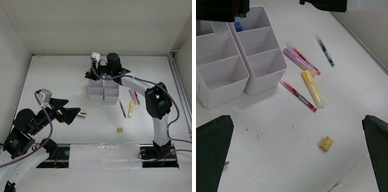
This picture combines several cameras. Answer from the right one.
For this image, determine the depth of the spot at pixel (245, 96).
525mm
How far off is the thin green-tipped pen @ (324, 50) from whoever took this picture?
730mm
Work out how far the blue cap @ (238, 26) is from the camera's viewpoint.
467mm
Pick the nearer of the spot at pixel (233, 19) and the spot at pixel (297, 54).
the spot at pixel (233, 19)
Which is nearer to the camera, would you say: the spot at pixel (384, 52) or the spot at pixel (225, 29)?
the spot at pixel (225, 29)
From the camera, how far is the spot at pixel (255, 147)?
465mm
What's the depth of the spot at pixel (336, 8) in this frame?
343mm
